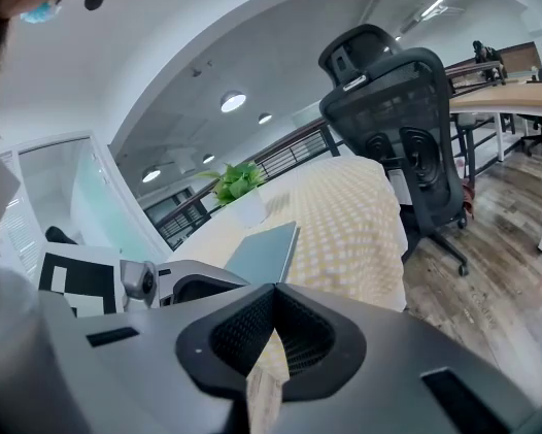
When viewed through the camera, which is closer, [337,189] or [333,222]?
[333,222]

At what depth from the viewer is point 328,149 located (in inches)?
42.84

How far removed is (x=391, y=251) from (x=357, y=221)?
0.393 ft

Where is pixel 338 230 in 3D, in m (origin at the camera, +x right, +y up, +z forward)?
(0.109, -0.022, 0.239)

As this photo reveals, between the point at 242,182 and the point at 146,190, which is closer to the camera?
the point at 242,182

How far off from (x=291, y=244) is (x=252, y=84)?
4737 millimetres

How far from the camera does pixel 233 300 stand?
83mm

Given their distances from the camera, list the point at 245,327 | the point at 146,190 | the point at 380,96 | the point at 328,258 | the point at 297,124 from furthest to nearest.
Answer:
the point at 297,124
the point at 146,190
the point at 380,96
the point at 328,258
the point at 245,327

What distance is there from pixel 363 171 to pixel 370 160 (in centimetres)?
9.0

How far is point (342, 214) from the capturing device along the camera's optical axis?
0.267 meters

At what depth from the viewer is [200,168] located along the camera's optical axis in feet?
16.976

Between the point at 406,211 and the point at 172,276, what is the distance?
788 mm

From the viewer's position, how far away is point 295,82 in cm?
378.9

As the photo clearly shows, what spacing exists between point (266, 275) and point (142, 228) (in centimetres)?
192.7

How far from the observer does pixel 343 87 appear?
1.313 feet

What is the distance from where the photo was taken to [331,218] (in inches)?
11.02

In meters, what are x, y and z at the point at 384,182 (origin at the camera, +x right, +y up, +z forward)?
(0.260, 0.075, 0.301)

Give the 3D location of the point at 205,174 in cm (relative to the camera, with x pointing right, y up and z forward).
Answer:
(-17.4, 11.0, 38.5)

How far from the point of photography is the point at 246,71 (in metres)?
2.810

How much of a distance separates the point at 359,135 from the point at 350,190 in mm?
439

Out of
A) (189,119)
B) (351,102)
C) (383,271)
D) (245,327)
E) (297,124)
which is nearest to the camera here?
(245,327)

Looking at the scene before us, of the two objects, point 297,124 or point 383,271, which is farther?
point 297,124

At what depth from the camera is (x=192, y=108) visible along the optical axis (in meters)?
3.175
